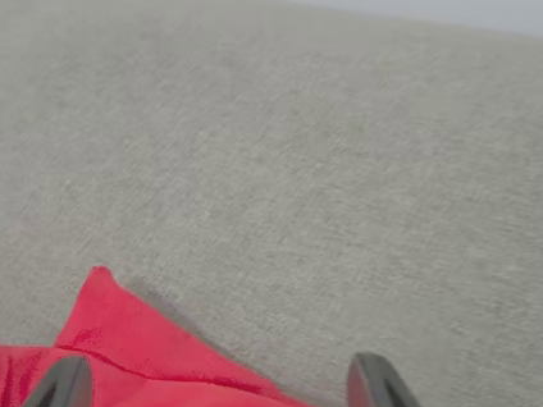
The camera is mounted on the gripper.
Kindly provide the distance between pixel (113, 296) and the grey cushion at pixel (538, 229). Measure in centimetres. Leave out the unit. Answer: 18.6
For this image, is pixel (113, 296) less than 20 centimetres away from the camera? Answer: no
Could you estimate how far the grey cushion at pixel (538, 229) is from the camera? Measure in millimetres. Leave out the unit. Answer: 289
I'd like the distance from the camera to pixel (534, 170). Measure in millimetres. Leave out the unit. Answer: 311
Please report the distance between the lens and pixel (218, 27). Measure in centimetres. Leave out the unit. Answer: 44.3
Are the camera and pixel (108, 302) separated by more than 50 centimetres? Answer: no
